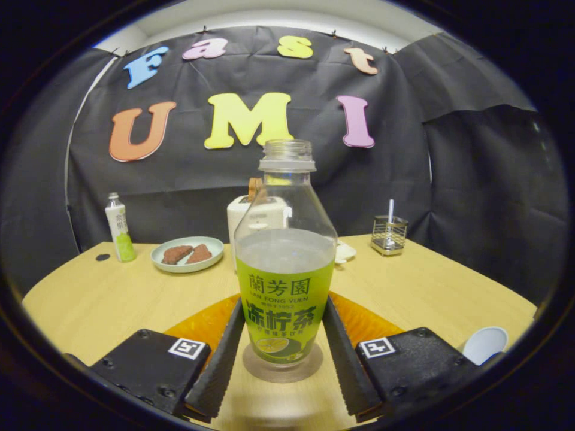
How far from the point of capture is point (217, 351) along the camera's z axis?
0.063 meters

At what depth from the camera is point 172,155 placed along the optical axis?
22.89 inches

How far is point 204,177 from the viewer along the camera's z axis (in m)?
0.627

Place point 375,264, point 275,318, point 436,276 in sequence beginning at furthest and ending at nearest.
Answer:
1. point 375,264
2. point 436,276
3. point 275,318

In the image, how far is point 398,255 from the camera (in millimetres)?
450

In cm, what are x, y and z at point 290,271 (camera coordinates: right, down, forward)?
(0.2, 3.1, 9.0)

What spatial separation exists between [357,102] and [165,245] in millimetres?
988

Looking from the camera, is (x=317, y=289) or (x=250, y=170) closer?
(x=317, y=289)

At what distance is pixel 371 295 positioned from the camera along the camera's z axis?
28.8 cm

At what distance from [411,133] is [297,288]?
104.3 cm

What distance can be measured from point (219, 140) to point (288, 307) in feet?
2.297

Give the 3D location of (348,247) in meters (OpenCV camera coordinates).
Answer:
(0.164, 0.097, 0.490)

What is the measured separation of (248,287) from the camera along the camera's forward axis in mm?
99

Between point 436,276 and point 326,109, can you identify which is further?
point 326,109

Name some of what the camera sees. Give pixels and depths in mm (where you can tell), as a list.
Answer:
- pale plate [187, 254]: 458 mm
- orange coaster [205, 323]: 89 mm
- white toaster [250, 218]: 102 mm
- small bottle [119, 227]
- wire holder [389, 235]
- table [95, 299]

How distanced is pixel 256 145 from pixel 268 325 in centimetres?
68.8

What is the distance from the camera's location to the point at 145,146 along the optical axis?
537mm

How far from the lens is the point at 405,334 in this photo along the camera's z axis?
61 mm
